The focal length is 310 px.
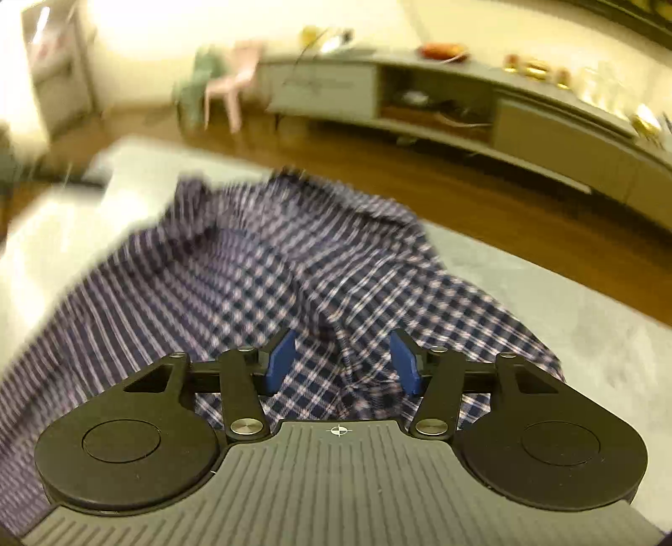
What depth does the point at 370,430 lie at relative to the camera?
61 mm

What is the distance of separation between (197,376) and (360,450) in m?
0.06

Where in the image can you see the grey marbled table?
[579,319]

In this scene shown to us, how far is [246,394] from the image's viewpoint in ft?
0.24

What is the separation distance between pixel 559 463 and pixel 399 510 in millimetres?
34

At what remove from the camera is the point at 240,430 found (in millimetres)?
59

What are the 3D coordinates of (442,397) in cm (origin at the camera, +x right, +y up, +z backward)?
(2.5, -3.0, -7.3)

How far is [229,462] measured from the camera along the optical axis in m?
0.05

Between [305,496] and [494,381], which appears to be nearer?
[305,496]

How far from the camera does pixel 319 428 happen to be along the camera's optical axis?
0.204 ft

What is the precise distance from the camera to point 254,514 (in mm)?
39

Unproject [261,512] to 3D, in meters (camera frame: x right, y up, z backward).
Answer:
(-0.013, -0.039, -0.040)

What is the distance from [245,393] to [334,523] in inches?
1.70

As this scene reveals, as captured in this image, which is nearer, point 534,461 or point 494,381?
point 534,461

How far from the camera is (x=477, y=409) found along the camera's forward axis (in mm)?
223

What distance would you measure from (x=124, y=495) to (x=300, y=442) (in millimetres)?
38

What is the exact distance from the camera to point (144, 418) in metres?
0.06
